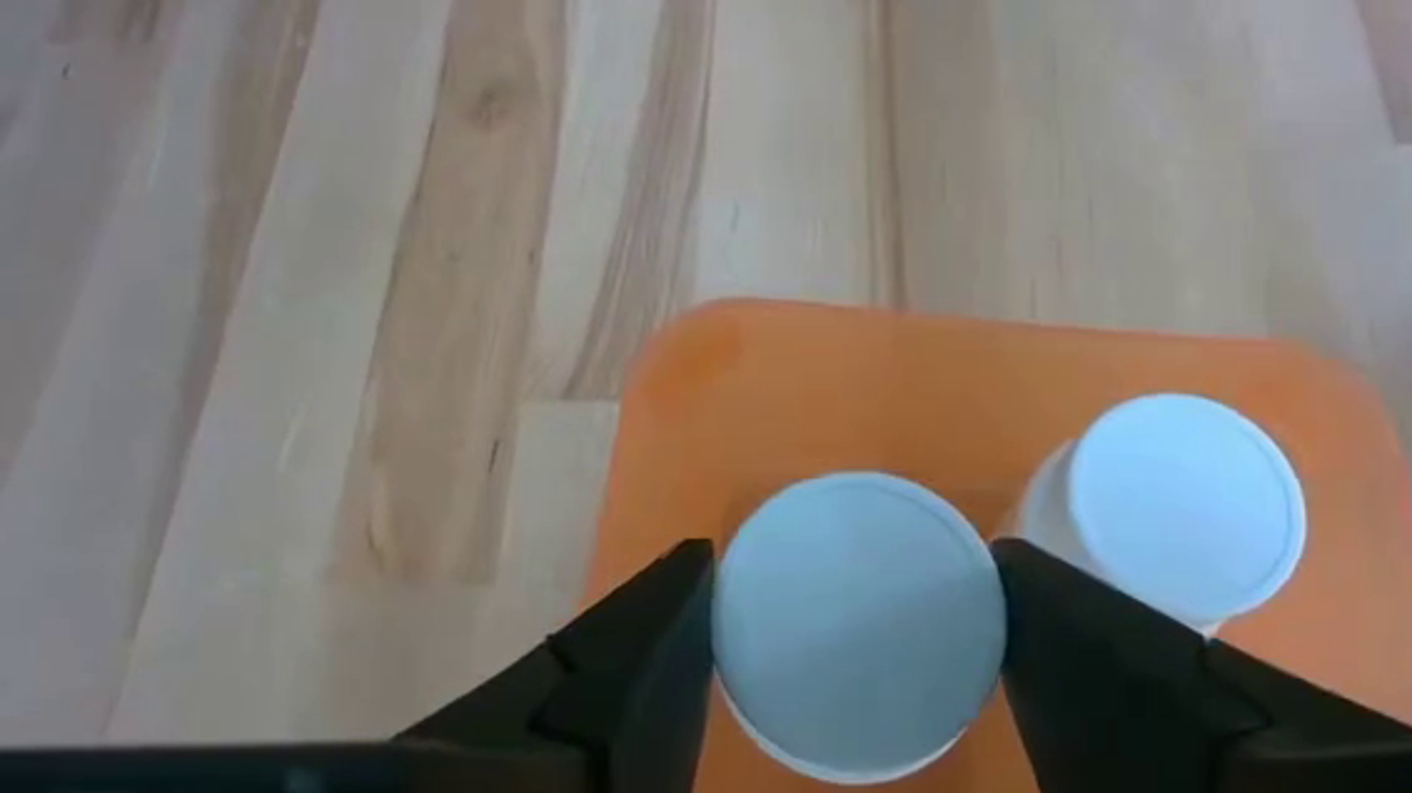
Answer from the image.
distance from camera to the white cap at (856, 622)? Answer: approximately 0.096 meters
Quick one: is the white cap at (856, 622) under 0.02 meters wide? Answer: nope
